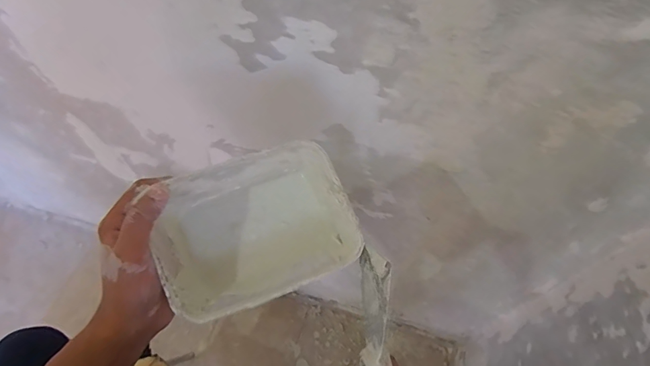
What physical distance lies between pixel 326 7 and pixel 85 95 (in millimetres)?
521

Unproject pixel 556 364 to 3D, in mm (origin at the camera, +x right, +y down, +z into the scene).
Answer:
(402, 313, 687)

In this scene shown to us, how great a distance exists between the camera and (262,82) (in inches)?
21.03

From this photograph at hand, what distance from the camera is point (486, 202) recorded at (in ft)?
2.02

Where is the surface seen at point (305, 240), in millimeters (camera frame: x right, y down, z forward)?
(-20, 58, 399)

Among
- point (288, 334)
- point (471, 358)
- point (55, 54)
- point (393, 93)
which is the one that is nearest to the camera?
point (393, 93)

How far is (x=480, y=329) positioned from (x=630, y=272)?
0.62 metres

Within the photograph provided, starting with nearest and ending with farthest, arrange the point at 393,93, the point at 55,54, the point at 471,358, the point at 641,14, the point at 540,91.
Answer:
the point at 641,14 < the point at 540,91 < the point at 393,93 < the point at 55,54 < the point at 471,358

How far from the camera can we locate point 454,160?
54.9 centimetres

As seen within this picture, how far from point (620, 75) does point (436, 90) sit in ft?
0.56

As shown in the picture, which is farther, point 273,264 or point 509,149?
point 509,149

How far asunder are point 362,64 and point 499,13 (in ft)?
0.50

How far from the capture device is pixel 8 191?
5.180ft

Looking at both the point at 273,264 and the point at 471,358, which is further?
the point at 471,358

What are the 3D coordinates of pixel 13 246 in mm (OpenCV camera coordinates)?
(-1256, 256, 1600)

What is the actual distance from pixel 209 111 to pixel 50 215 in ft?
4.50

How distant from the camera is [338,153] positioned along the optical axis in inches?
24.33

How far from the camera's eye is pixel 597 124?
0.43 metres

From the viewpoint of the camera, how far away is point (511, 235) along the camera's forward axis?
2.216 feet

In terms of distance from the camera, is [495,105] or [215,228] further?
[495,105]

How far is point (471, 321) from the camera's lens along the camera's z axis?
3.612 ft

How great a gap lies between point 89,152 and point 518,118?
905mm

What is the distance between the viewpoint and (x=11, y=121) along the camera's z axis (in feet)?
2.99
